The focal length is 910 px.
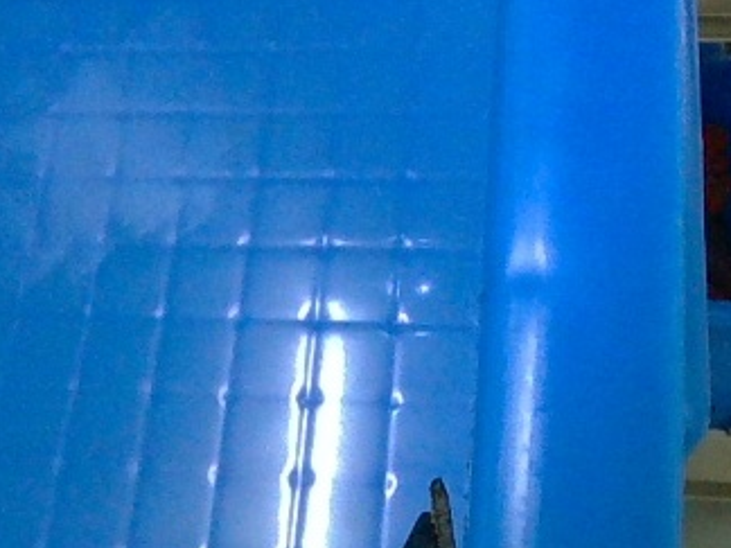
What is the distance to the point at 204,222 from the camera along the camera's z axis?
0.26 meters

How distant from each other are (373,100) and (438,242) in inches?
1.92

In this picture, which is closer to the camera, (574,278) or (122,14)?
(574,278)

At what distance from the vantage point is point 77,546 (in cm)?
22.7

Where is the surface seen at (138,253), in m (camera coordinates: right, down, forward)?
(-0.063, -0.005, 0.253)

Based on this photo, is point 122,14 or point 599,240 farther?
point 122,14

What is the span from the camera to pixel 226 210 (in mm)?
256

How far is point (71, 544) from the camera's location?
0.747ft

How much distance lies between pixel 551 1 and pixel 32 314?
20.5 centimetres

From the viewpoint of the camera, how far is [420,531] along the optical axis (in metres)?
0.08

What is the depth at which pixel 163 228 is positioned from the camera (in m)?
0.26

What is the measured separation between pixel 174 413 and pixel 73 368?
32 millimetres

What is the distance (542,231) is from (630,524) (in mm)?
24

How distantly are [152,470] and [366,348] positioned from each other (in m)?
0.06

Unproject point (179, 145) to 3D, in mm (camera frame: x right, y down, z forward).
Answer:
(-54, -37, 265)

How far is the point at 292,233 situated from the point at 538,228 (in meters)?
0.18

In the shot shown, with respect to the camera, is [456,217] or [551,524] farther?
[456,217]

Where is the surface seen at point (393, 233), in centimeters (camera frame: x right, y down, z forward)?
(0.8, -1.1, 24.7)

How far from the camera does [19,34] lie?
0.942ft

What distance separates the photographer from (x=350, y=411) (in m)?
0.23

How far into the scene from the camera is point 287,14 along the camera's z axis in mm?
277
